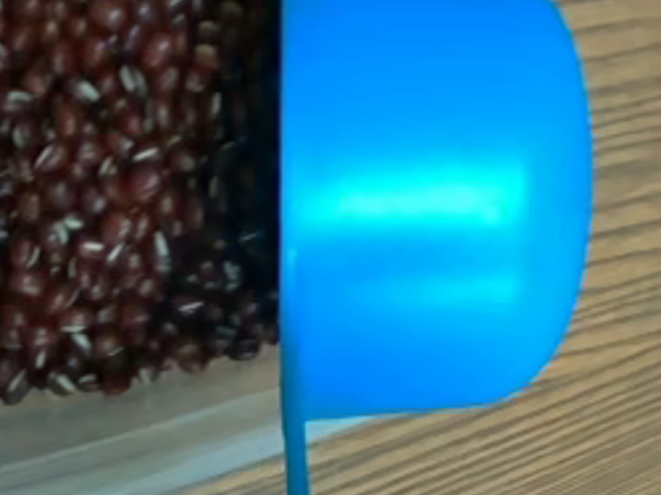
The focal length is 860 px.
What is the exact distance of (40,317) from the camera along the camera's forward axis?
16.7 cm

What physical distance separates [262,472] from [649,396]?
16.3cm

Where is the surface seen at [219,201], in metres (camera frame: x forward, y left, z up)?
(0.179, 0.023, 0.010)

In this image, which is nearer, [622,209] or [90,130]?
[90,130]

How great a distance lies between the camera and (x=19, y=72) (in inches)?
6.45

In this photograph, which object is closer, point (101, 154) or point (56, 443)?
point (101, 154)

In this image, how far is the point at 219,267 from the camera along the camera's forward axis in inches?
7.15

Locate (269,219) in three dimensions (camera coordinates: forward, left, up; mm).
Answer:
(184, 13, 6)

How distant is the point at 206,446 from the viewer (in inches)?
9.72

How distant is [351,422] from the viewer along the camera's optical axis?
0.883 feet

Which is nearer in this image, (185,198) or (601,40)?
(185,198)

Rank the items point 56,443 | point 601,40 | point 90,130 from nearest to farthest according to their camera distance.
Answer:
point 90,130, point 56,443, point 601,40

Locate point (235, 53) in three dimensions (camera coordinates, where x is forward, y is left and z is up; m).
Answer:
(0.177, 0.019, 0.040)

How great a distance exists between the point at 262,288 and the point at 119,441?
3.08 inches

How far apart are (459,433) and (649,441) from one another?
3.74 inches

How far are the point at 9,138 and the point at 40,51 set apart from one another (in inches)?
0.70

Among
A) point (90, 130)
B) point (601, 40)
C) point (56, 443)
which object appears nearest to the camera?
point (90, 130)

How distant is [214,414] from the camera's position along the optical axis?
0.809 ft

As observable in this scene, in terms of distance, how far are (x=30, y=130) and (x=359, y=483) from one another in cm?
16.3

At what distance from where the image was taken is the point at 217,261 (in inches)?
7.13

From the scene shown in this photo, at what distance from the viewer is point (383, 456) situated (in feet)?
0.91

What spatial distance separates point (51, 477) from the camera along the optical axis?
0.23 m
